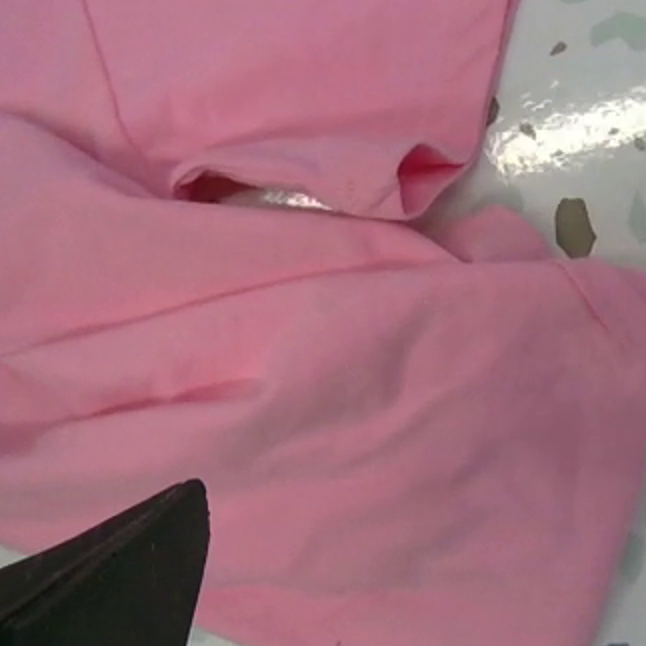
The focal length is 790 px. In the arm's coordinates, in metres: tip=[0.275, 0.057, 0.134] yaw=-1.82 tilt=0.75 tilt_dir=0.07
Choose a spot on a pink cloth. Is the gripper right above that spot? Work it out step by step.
Pink cloth: at (31, 341)
Where the gripper would land: (535, 405)
Gap right in the picture ≈ -0.186 m
Gap up in the picture ≈ 0.018 m
Picture right, in the arm's axes = (cos(yaw), sin(yaw)) = (cos(-1.82), sin(-1.82)) = (-0.247, -0.969)
Picture up, in the arm's axes = (-sin(yaw), cos(yaw)) = (0.969, -0.247)
Move = gap right × picture right + gap up × picture up = -0.186 × (-0.247, -0.969) + 0.018 × (0.969, -0.247) = (0.063, 0.176) m
Goal = tip + move = (0.275, 0.057) + (0.063, 0.176) = (0.338, 0.233) m
Distance to move = √(0.063² + 0.176²) = 0.187 m
Lined up (within 0.02 m)? 0.187 ≥ 0.02, so no
